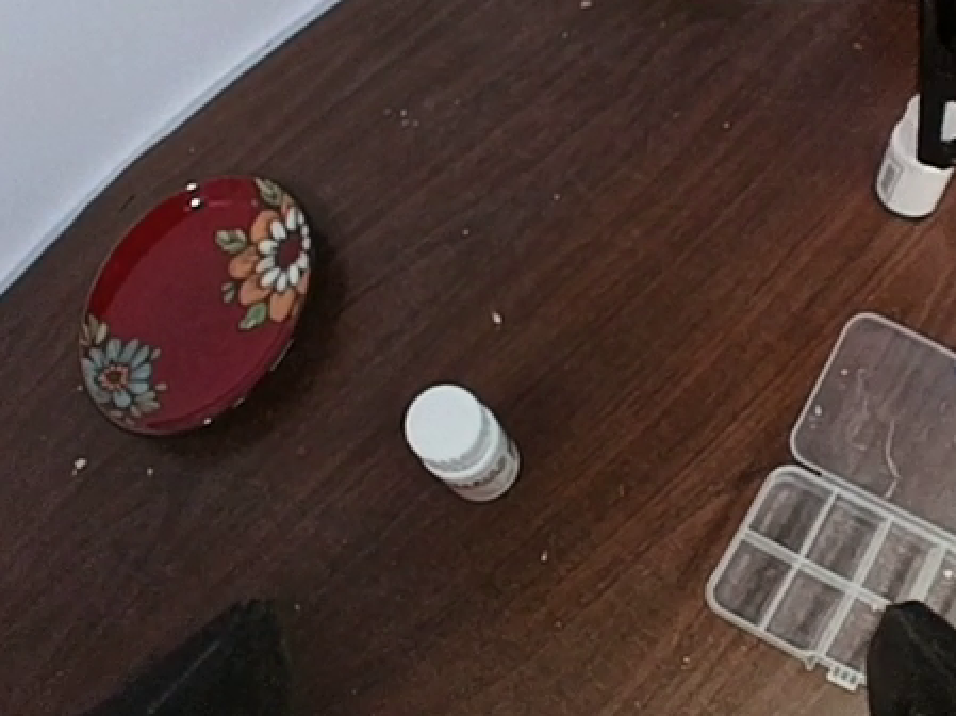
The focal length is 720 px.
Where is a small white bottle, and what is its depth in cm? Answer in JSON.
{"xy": [456, 440], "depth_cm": 24.8}
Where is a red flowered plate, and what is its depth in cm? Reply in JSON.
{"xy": [196, 301], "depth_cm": 35.8}
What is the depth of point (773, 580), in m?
0.250
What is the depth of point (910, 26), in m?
0.396
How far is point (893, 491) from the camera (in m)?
0.261
